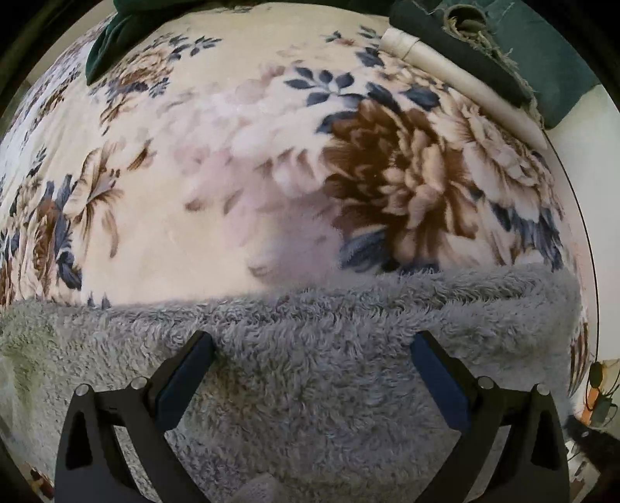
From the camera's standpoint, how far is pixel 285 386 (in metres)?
0.12

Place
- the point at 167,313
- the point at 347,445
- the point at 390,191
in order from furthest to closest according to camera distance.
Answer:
1. the point at 390,191
2. the point at 167,313
3. the point at 347,445

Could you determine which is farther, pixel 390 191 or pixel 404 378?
pixel 390 191

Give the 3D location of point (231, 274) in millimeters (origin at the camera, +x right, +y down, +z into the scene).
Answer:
(-52, 9, 148)

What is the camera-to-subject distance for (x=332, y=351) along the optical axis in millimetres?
128

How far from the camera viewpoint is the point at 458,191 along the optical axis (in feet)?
0.56

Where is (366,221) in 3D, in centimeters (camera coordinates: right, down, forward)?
(3.8, -2.8, 16.0)

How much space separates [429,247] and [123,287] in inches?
9.22

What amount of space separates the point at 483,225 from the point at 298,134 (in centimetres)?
17.6

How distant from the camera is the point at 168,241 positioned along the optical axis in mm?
149

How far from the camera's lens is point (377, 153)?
0.559ft

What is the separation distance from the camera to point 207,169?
0.529 feet

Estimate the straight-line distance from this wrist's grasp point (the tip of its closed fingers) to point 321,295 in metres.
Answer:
0.02

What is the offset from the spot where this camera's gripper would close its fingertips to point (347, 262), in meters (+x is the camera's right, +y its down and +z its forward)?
(0.024, -0.034, 0.024)

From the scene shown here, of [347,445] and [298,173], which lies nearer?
[347,445]

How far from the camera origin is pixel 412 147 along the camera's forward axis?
0.573 feet

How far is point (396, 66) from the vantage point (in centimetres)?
20.2

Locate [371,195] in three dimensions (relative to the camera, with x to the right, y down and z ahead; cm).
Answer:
(4.3, -4.7, 16.4)

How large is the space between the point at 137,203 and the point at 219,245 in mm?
91

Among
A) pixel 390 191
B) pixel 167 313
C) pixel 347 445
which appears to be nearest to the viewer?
pixel 347 445

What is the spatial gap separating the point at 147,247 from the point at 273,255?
0.323 ft

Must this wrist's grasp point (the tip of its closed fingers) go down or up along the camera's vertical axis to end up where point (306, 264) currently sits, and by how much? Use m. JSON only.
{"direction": "up", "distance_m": 0.033}

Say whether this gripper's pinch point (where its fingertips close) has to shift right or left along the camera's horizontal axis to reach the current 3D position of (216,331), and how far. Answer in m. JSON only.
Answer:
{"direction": "left", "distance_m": 0.057}

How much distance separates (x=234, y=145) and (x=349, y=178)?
0.09m

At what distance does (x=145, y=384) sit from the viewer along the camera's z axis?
0.07m

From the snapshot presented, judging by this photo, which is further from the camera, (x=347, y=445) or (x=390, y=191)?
(x=390, y=191)

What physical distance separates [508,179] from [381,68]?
0.19m
